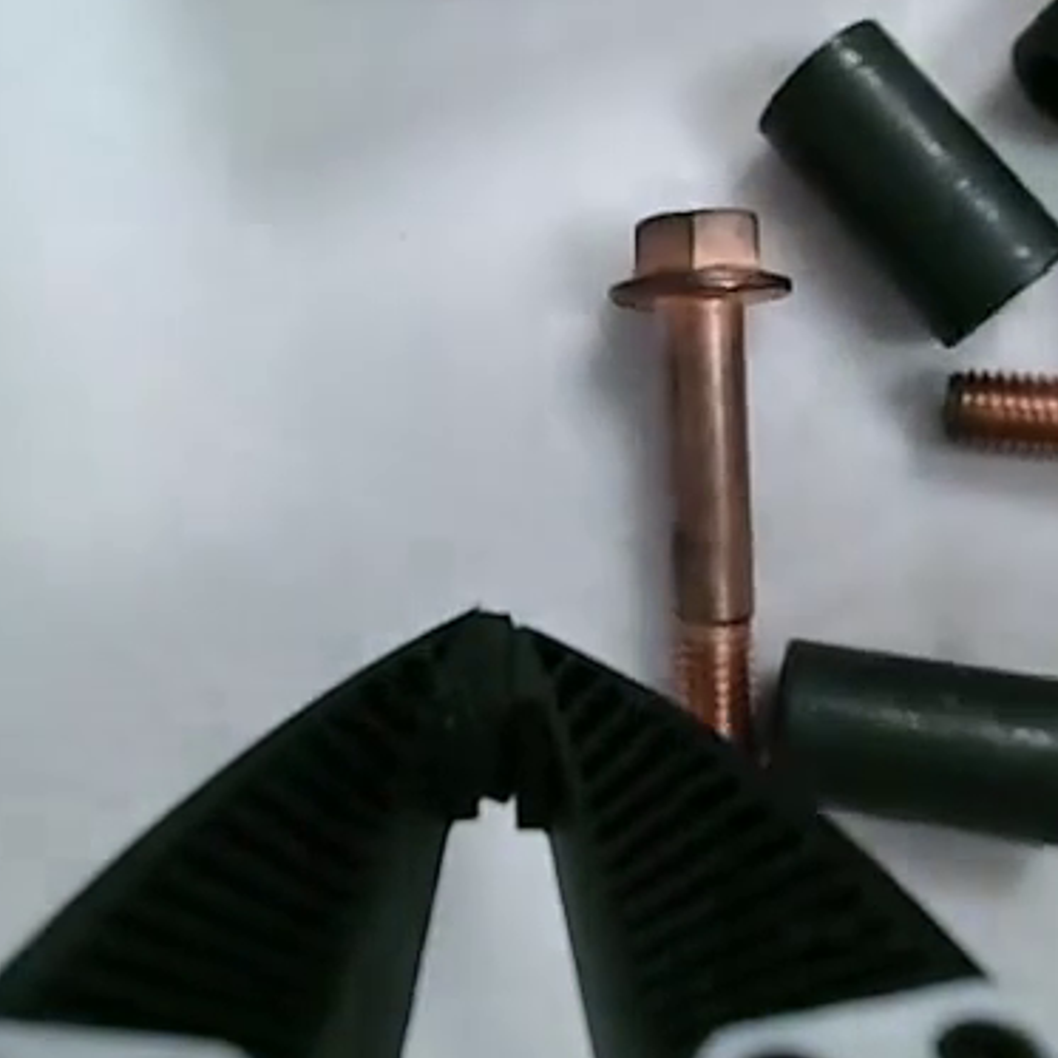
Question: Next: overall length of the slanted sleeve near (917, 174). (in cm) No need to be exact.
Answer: Roughly 4 cm

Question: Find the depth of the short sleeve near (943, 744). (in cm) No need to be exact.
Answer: Roughly 14 cm

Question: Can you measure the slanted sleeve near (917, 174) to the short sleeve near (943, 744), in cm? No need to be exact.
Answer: Roughly 6 cm

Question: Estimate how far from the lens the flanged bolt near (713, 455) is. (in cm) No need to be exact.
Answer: Roughly 15 cm

